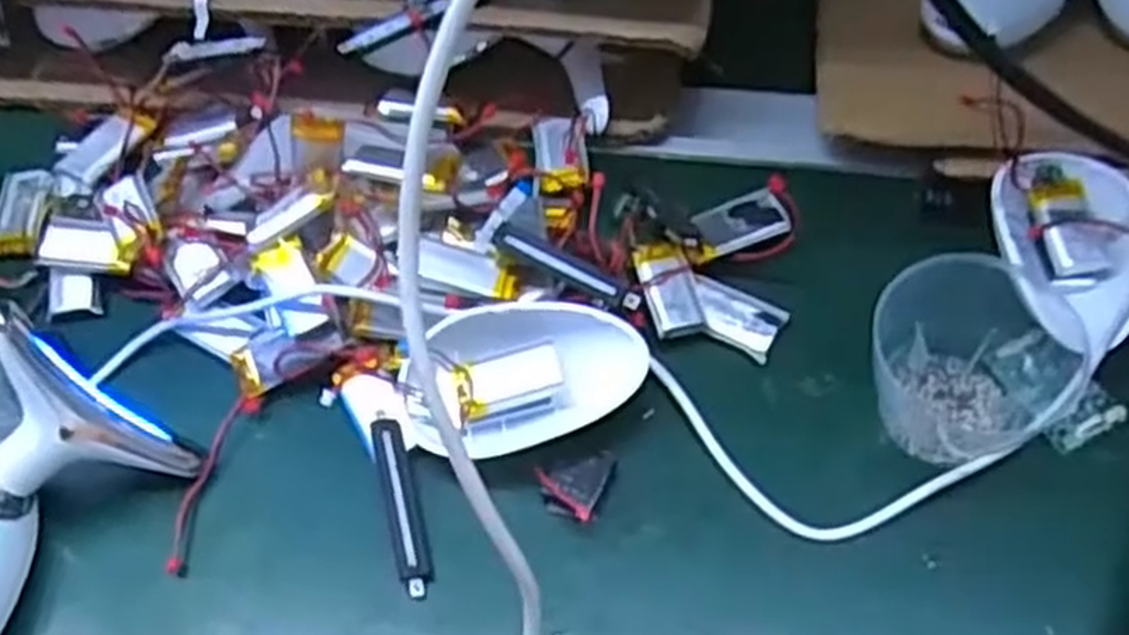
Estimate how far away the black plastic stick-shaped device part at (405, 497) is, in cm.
34.8
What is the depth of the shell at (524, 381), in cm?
35.9
